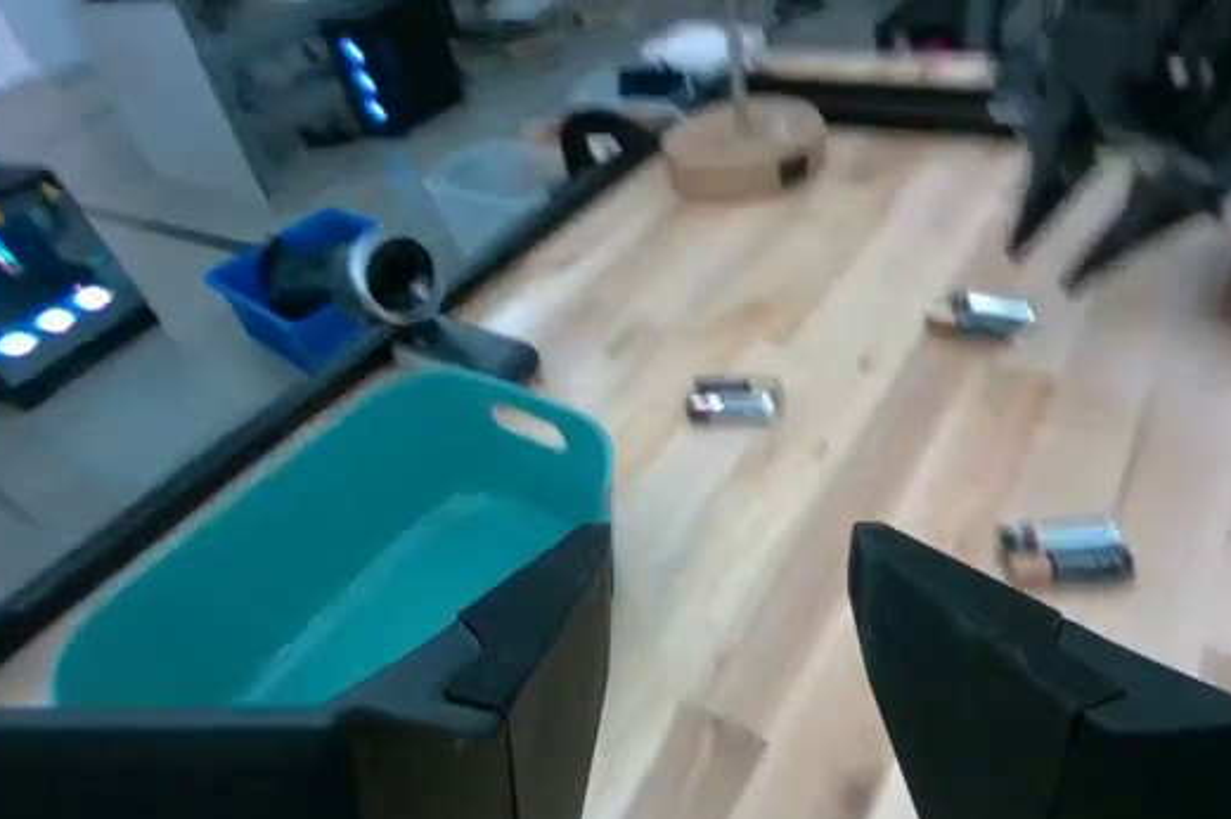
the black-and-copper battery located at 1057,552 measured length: 51 millimeters.
